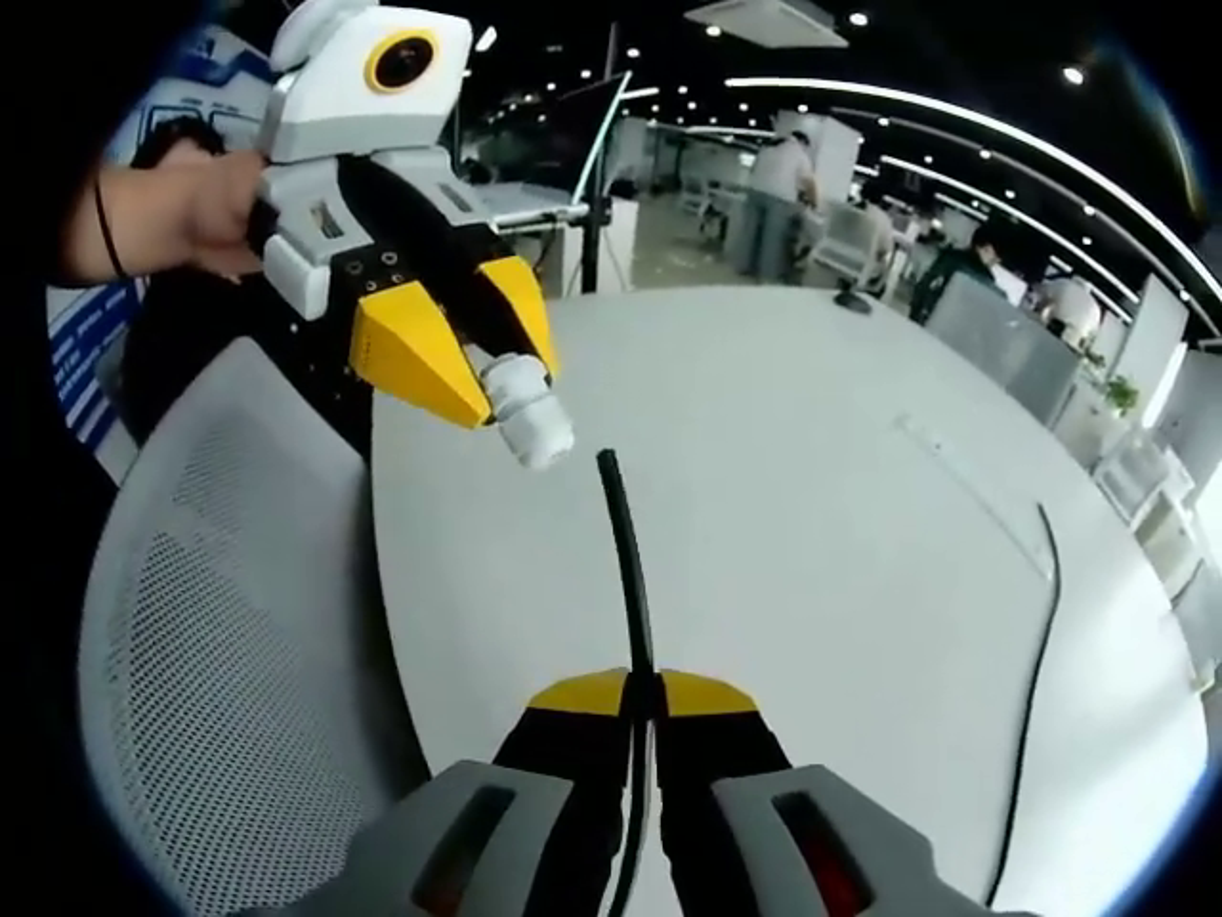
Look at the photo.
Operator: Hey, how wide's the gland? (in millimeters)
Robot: 18 millimetres
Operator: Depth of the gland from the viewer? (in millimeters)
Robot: 108 millimetres
